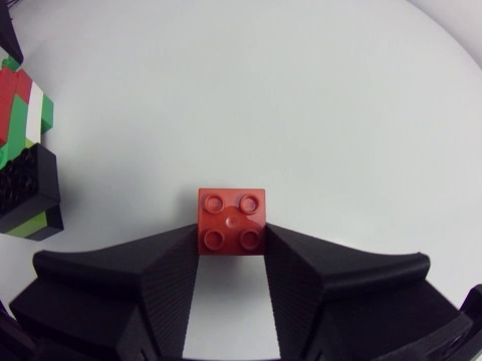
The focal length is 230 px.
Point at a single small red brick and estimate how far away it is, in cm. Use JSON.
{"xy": [232, 215], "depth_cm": 10.8}
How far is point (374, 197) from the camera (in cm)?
14.3
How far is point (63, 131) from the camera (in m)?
0.154
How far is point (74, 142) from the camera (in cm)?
15.0
